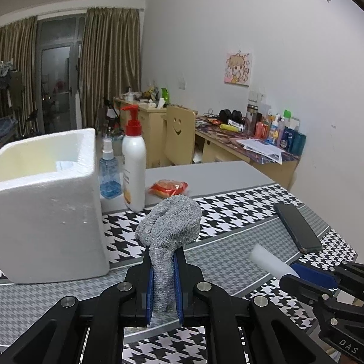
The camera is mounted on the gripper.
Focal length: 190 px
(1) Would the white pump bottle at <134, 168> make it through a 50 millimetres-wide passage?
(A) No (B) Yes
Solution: B
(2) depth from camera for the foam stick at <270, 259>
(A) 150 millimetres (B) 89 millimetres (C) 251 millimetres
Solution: A
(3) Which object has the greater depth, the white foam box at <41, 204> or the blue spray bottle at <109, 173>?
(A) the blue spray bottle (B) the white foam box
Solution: A
